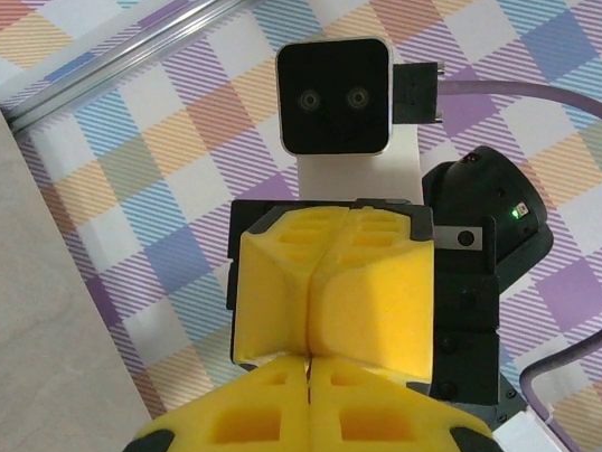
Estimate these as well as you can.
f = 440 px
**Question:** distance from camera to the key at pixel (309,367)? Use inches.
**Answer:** around 3.4 inches

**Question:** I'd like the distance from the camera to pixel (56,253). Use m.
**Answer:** around 0.637 meters

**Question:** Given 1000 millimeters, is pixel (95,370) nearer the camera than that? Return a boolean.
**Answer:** true

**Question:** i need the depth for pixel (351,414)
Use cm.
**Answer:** around 7.2 centimeters

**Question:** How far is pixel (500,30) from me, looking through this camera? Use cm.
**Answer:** around 68.8 centimeters

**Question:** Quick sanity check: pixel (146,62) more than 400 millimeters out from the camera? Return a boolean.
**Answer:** true

